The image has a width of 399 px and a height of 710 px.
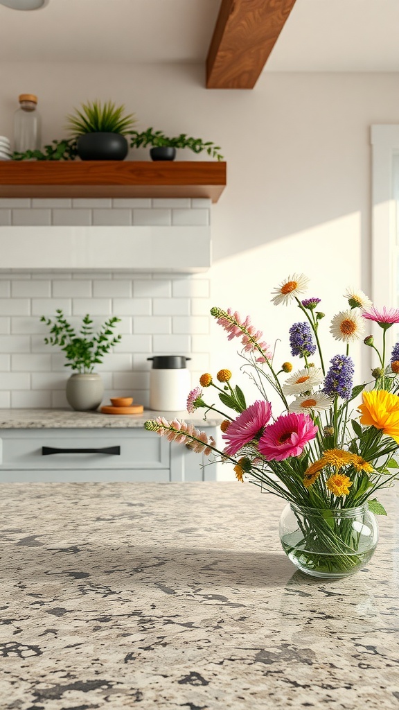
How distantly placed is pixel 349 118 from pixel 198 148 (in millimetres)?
932

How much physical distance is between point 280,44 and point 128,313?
1646 mm

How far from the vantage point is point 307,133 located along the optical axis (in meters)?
3.60

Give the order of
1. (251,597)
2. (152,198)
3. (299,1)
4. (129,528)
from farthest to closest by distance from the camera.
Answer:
(152,198)
(299,1)
(129,528)
(251,597)

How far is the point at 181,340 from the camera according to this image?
3.49m

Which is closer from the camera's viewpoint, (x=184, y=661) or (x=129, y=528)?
(x=184, y=661)

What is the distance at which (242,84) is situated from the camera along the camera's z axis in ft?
11.4

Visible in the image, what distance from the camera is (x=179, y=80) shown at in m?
3.52

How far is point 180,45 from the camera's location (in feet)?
10.8

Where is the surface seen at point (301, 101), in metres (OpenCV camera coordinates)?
(0.60, -1.48, 3.60)

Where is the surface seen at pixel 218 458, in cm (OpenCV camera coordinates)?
(10, 53, 315)

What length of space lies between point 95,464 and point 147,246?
3.67 ft

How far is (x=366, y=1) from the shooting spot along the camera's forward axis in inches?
112

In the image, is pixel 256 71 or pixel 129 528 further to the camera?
pixel 256 71

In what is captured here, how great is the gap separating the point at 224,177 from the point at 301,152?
78cm

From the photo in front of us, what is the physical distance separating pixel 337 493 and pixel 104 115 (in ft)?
9.41

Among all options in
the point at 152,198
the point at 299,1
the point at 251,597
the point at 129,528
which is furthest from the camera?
the point at 152,198

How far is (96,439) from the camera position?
285cm

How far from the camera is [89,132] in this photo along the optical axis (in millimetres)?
3238

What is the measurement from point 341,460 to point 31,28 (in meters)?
3.07

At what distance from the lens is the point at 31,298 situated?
3.48 m

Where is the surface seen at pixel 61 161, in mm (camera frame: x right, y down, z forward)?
(-708, -992, 3150)

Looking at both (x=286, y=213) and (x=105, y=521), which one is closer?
(x=105, y=521)
